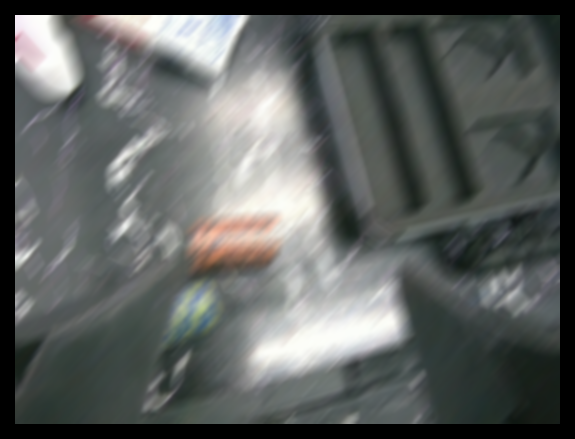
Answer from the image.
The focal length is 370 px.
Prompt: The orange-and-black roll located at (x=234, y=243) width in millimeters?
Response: The orange-and-black roll located at (x=234, y=243): about 40 millimetres.

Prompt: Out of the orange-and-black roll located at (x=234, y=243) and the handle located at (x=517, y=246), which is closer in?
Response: Pretty sure it's the orange-and-black roll.

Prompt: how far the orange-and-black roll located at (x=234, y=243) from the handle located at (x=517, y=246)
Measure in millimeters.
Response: About 269 millimetres apart.

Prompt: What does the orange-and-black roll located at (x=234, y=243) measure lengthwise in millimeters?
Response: Roughly 68 millimetres at its longest.

